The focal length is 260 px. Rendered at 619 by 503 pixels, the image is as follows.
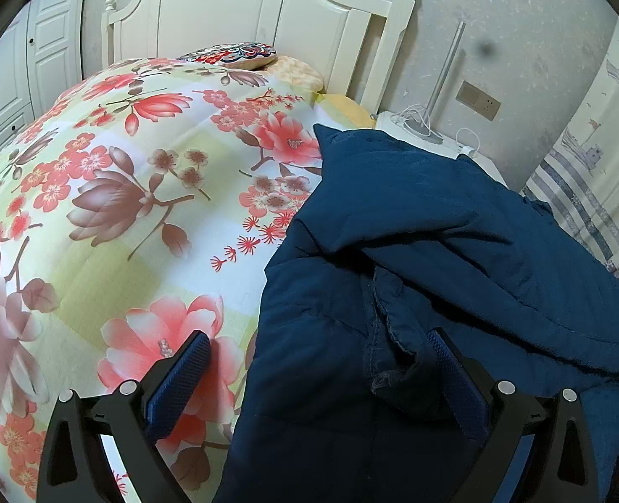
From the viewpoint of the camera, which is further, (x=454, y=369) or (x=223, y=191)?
(x=223, y=191)

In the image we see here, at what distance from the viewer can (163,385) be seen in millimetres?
70

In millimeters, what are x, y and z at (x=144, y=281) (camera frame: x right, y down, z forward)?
(-98, 16, 131)

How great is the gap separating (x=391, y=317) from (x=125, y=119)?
0.878 feet

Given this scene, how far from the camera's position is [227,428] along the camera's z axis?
0.097 meters

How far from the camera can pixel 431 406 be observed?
96mm

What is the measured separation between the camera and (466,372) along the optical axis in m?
0.073

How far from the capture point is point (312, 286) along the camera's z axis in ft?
0.436

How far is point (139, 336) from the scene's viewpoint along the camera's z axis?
0.112 meters

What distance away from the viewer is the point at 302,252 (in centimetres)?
14.6

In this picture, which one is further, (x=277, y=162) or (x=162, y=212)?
(x=277, y=162)

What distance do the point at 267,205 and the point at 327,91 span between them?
3.039 ft

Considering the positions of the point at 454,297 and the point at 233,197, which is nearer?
the point at 454,297

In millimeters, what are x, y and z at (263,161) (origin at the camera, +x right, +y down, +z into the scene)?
(-41, -80, 219)

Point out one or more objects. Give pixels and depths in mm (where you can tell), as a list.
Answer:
- dark blue padded jacket [441,244]: 129 mm
- striped curtain [588,185]
- flower-print quilt [126,202]: 151 mm
- white headboard [315,21]
- white bedside table [405,133]: 755 mm

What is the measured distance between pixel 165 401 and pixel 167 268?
9.1 cm

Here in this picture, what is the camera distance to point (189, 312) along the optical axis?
0.128 meters

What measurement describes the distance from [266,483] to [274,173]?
217 mm
